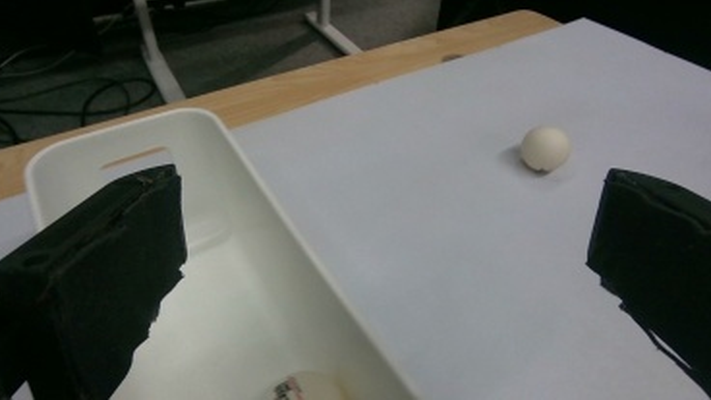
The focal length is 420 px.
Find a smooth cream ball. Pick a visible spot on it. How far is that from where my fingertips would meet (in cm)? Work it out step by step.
Where the fingertips would meet: at (385, 192), depth ≈ 11.2 cm
Smooth cream ball: at (545, 143), depth ≈ 34.8 cm
Forward = object depth - fingertip depth = 34.8 - 11.2 = 23.6 cm
Right of the fingertips ≈ 15.6 cm
Down from the fingertips ≈ -2.6 cm
Distance = sqrt(forward^2 + right^2 + down^2) = sqrt(23.6^2 + 15.6^2 + (-2.6)^2) = 28.4 cm
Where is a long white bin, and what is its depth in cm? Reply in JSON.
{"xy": [257, 323], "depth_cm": 25.0}
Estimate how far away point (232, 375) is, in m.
0.228
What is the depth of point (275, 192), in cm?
33.1
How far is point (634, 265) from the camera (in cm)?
7.0
